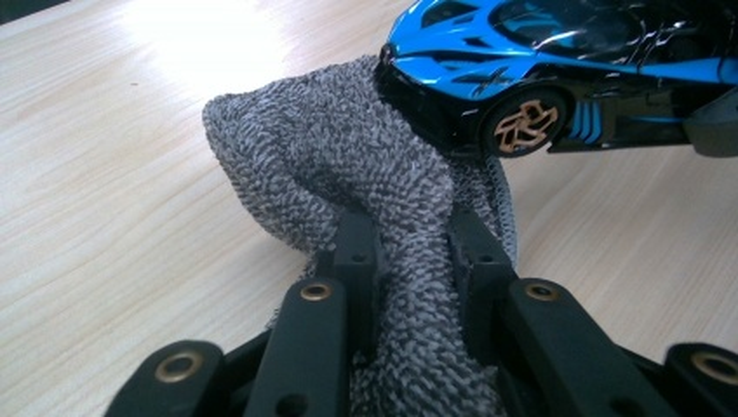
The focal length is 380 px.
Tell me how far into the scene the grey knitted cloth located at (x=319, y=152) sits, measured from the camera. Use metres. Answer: 0.099 m
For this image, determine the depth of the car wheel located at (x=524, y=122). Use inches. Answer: 3.9 in
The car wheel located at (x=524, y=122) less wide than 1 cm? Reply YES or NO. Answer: NO
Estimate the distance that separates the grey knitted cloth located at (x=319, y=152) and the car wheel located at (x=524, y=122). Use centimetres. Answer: 5.5 cm
